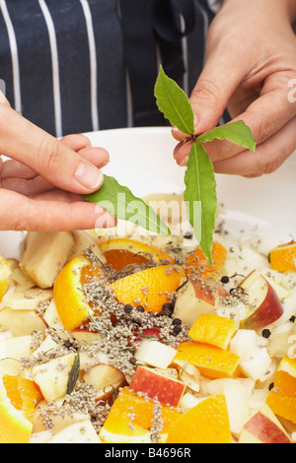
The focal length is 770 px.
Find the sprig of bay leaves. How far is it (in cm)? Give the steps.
Pixel: (197, 157)
Edges: (162, 68), (211, 263)
Size in pixels = sqrt((211 - 162)**2 + (263 - 68)**2) = 201 px
Physical size ~ 13.4 cm
Distance from the camera = focal length * physical size / size in pixels = 770 * 13.4 / 201 = 51.3 cm
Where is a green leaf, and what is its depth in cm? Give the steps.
Pixel: (201, 197)
Edges: (196, 142), (209, 263)
Size in pixels = sqrt((209 - 196)**2 + (263 - 142)**2) = 122 px
Physical size ~ 8.1 cm
Distance from the camera = focal length * physical size / size in pixels = 770 * 8.1 / 122 = 51.1 cm
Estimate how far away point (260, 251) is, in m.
0.66
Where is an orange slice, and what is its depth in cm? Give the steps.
Pixel: (134, 418)
Edges: (104, 425), (176, 409)
Size in pixels = sqrt((176 - 104)**2 + (425 - 409)**2) = 74 px
Physical size ~ 4.9 cm
Distance from the camera = focal length * physical size / size in pixels = 770 * 4.9 / 74 = 51.0 cm
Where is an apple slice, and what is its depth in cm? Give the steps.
Pixel: (259, 302)
Edges: (256, 270), (263, 327)
Size in pixels = sqrt((263 - 256)**2 + (327 - 270)**2) = 57 px
Physical size ~ 4.3 cm
Distance from the camera = focal length * physical size / size in pixels = 770 * 4.3 / 57 = 58.1 cm
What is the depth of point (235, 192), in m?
0.72
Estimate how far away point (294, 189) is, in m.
0.70
